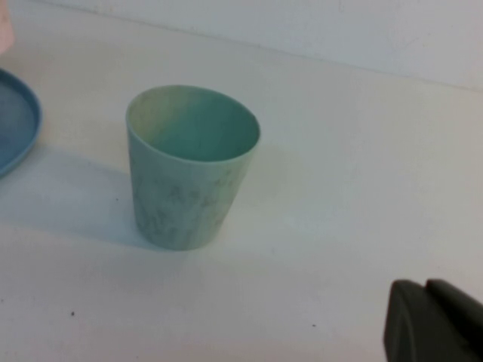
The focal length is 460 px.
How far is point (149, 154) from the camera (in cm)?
24.2
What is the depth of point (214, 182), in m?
0.26
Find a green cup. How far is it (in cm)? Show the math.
Pixel: (193, 137)
Endpoints: (190, 87), (202, 245)
Size in pixels = sqrt((202 - 190)**2 + (245 - 87)**2) = 158 px
True size ~ 10.5 cm
Depth = focal length * true size / size in pixels = 460 * 10.5 / 158 = 30.6 cm
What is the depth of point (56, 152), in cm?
35.8
